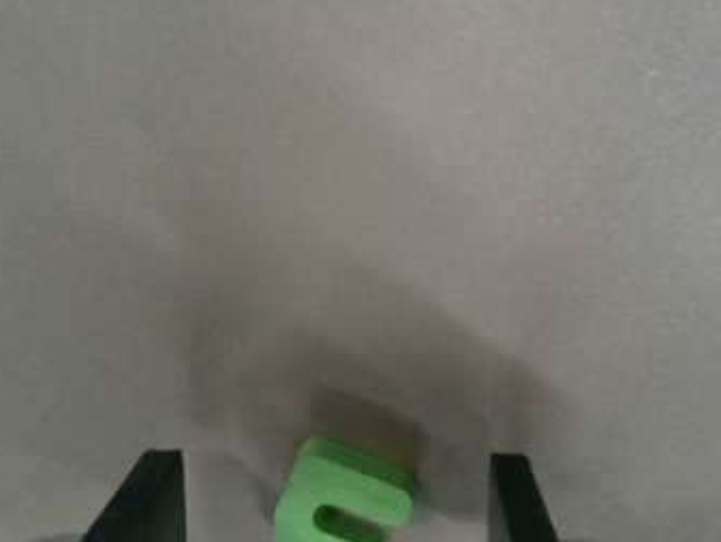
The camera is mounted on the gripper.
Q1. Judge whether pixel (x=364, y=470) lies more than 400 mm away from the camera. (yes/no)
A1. no

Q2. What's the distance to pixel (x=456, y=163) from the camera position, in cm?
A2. about 14.8 cm

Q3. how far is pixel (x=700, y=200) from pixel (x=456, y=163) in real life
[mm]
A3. about 44 mm

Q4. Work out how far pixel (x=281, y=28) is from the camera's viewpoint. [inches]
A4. about 5.7 in

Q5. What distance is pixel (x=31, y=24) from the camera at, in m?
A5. about 0.149 m

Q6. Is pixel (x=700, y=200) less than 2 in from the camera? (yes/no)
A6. no

